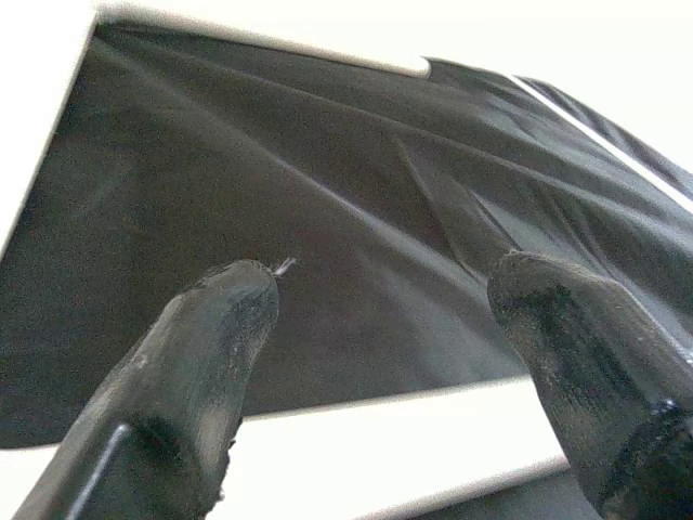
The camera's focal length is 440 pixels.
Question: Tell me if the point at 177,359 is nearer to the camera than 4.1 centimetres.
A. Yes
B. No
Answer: B. No

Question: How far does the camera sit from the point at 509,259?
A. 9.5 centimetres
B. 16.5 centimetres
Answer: A. 9.5 centimetres

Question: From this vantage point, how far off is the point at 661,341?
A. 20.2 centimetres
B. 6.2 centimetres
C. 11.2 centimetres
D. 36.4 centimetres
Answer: B. 6.2 centimetres

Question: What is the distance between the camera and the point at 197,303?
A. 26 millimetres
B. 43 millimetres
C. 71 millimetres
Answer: C. 71 millimetres

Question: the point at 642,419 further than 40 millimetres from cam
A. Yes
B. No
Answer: A. Yes

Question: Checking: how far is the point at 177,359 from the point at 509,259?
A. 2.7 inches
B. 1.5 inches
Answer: A. 2.7 inches

